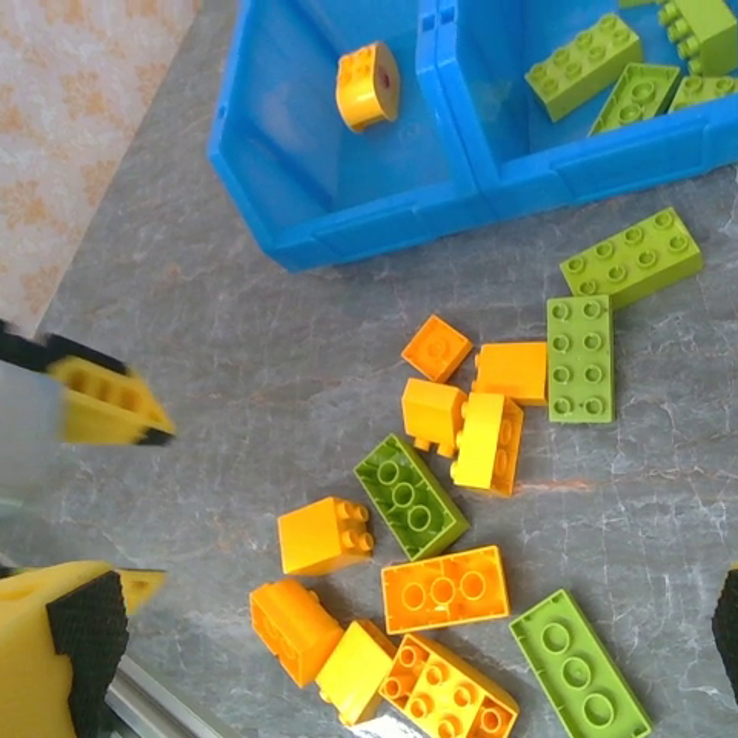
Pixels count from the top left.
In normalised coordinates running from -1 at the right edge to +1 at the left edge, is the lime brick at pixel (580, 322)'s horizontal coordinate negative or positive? negative
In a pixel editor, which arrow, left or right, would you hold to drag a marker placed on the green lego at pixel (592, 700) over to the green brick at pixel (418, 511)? left
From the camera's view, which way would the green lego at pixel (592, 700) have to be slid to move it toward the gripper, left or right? left
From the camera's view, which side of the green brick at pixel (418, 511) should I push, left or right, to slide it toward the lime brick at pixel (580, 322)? left
